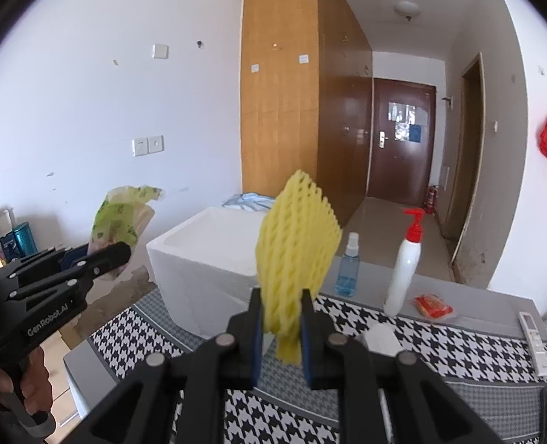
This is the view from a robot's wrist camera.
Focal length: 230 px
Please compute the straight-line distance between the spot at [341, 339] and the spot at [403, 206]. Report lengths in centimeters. 380.6
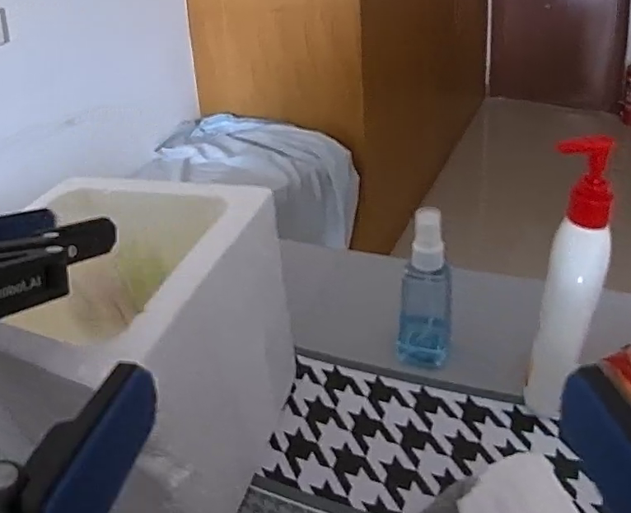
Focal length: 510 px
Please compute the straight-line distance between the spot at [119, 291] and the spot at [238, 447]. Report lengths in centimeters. 16.0
